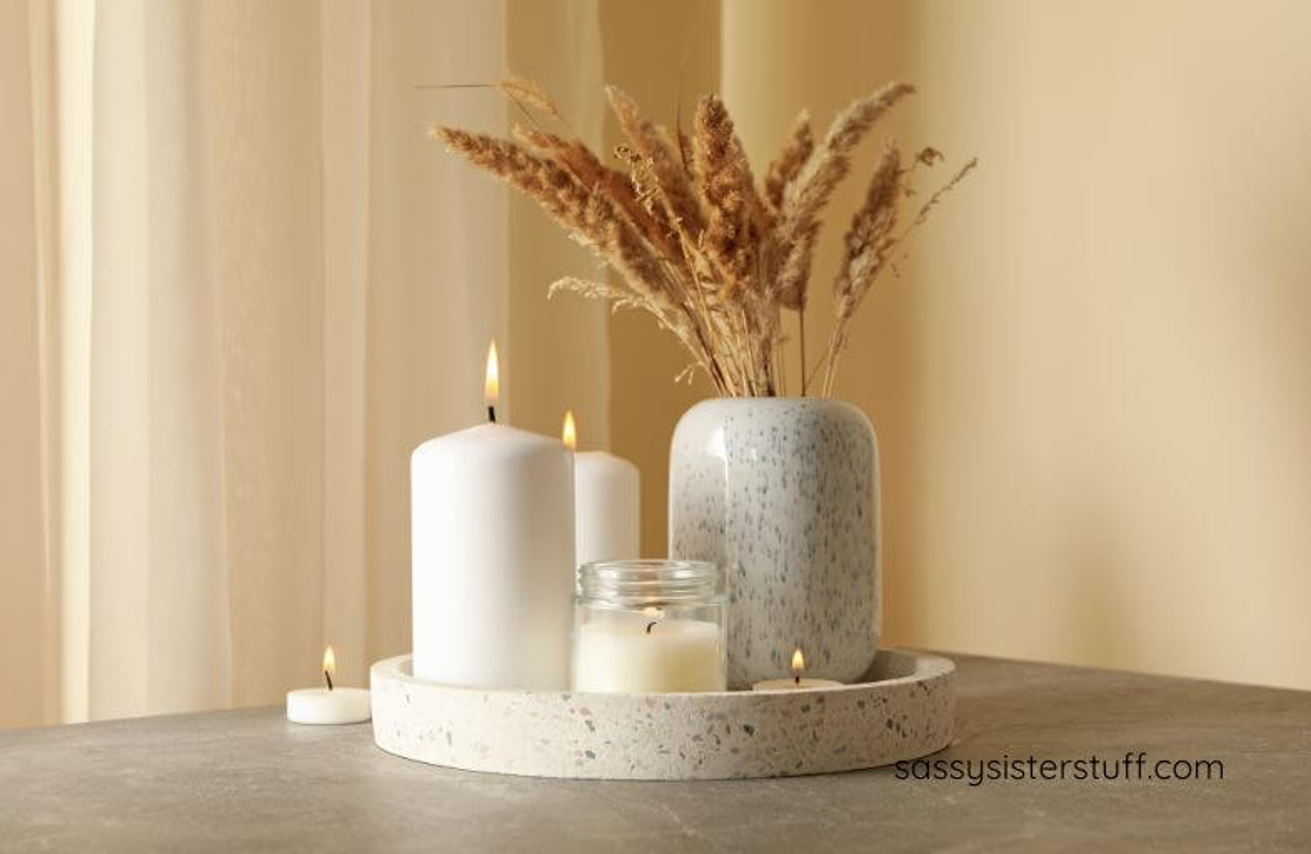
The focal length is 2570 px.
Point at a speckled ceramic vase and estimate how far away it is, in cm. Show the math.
Position in the image: (783, 527)
Endpoints: (746, 397), (823, 678)
Span in pixels = √((823 − 746)² + (678 − 397)²) = 291 px
Physical span ≈ 13.8 cm
Depth = focal length × physical span / span in pixels = 2570 × 13.8 / 291 = 121.9 cm
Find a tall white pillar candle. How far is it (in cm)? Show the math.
Position in the image: (491, 556)
Endpoints: (491, 352), (494, 686)
Span in pixels = √((494 − 491)² + (686 − 352)²) = 334 px
Physical span ≈ 15.2 cm
Depth = focal length × physical span / span in pixels = 2570 × 15.2 / 334 = 117.0 cm
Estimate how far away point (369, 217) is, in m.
1.74
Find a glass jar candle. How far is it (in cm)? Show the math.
Position in the image: (649, 627)
Endpoints: (574, 629), (724, 626)
Span in pixels = √((724 − 574)² + (629 − 626)²) = 150 px
Physical span ≈ 6.8 cm
Depth = focal length × physical span / span in pixels = 2570 × 6.8 / 150 = 116.5 cm
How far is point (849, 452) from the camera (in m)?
1.23
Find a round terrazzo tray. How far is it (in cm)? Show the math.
Position in the image: (669, 726)
Endpoints: (374, 731), (949, 721)
Span in pixels = √((949 − 374)² + (731 − 721)²) = 575 px
Physical span ≈ 25.2 cm
Depth = focal length × physical span / span in pixels = 2570 × 25.2 / 575 = 112.6 cm
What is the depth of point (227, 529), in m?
1.62
